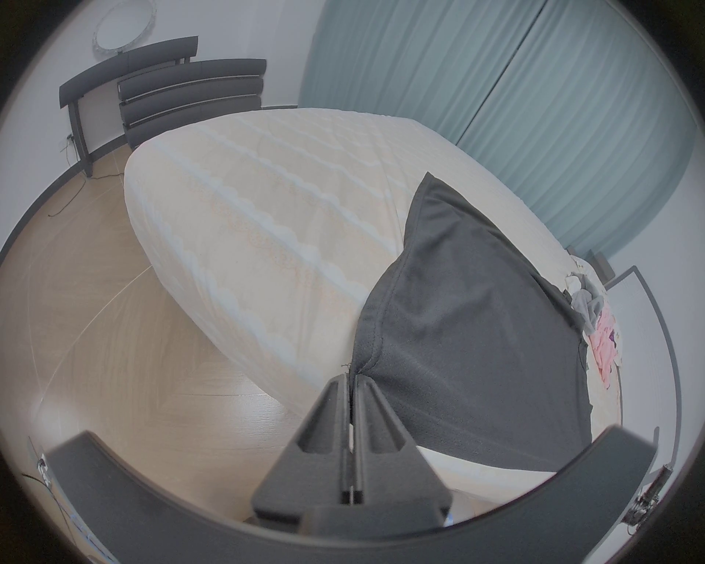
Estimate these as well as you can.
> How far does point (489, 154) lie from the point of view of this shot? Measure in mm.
1062 mm
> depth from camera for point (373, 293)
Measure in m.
0.161 m
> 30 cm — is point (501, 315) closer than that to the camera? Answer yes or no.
Yes
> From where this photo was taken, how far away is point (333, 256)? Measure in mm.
170 mm
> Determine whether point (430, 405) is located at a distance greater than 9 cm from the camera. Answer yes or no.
Yes
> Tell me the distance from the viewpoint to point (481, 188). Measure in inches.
20.7 in
